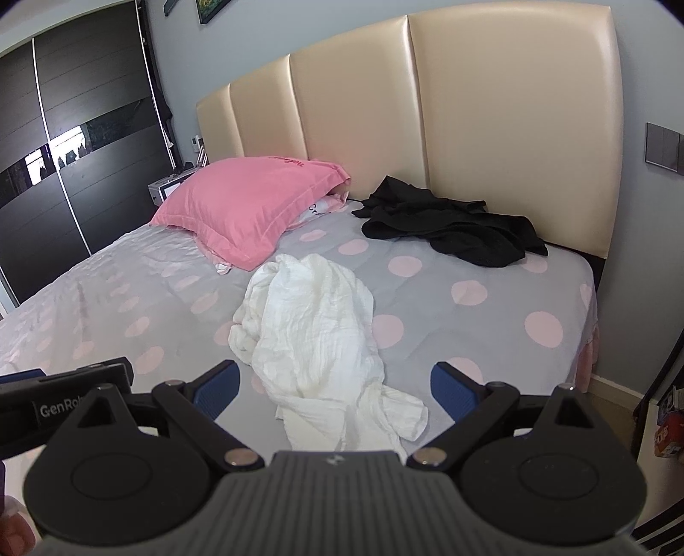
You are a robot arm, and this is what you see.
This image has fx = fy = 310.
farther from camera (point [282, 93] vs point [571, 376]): point [282, 93]
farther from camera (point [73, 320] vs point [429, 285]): point [73, 320]
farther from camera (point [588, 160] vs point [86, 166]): point [86, 166]
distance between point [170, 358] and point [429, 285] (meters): 0.485
